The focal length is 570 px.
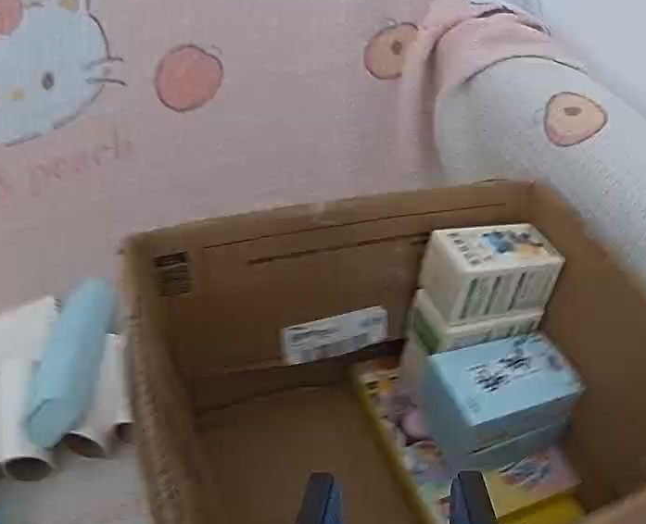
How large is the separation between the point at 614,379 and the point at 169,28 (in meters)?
0.48

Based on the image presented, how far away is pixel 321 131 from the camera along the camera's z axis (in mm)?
580

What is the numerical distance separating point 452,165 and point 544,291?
20.9cm

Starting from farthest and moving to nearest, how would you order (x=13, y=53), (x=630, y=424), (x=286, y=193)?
(x=286, y=193), (x=13, y=53), (x=630, y=424)

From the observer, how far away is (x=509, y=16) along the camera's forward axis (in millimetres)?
536

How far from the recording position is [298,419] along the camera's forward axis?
44.7 centimetres

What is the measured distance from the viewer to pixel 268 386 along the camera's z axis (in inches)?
17.80

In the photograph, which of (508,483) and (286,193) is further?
(286,193)

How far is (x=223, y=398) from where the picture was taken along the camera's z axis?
0.44 m

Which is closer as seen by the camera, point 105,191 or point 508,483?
point 508,483

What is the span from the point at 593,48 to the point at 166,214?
466 mm

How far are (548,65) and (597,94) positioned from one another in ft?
0.20

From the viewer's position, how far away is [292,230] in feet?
1.18

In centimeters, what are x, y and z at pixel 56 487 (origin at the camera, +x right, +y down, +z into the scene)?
(-22.1, 17.2, 39.9)

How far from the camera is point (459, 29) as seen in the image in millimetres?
540

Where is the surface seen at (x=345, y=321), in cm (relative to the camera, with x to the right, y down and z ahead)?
(1.6, 4.4, 41.7)

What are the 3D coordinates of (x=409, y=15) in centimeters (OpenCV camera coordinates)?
(8.5, -26.8, 57.1)

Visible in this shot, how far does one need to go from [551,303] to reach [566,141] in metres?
0.14

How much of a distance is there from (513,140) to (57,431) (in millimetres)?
447

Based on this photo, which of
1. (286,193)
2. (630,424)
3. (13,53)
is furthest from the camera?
(286,193)

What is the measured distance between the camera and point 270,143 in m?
0.57

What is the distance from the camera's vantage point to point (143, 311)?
0.32 m

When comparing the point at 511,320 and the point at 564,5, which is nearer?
the point at 511,320
